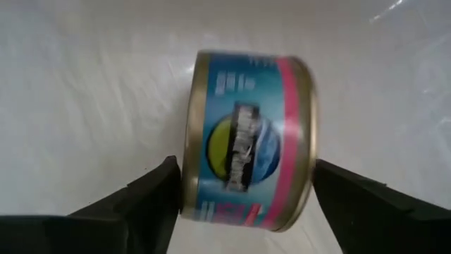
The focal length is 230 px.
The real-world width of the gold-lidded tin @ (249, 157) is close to 0.049 m.
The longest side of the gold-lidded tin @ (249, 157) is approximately 0.072 m.
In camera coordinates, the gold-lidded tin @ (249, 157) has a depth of 0.083 m.
